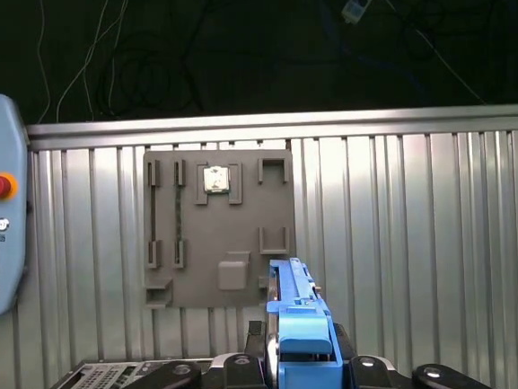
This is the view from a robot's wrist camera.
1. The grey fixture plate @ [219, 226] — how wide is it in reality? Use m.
0.207 meters.
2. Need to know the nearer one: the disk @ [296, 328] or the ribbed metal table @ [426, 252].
The disk.
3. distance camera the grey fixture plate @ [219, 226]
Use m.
0.494 meters.
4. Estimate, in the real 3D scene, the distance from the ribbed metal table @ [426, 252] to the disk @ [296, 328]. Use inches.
17.8 inches.
